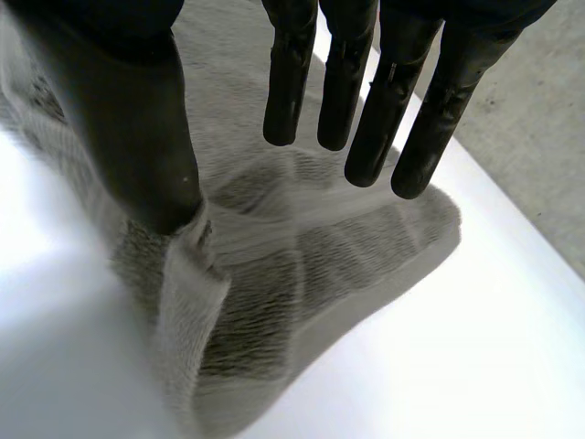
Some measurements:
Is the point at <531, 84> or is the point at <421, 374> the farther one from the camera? The point at <531, 84>.
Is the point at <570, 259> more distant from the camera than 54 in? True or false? False.
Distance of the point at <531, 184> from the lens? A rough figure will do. Approximately 23 in.
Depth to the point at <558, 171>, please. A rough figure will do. Approximately 22 in.
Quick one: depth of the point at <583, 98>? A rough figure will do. Approximately 20 in.
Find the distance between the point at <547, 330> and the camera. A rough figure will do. Approximately 14 in.
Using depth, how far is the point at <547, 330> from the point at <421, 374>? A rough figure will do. Approximately 9 in.
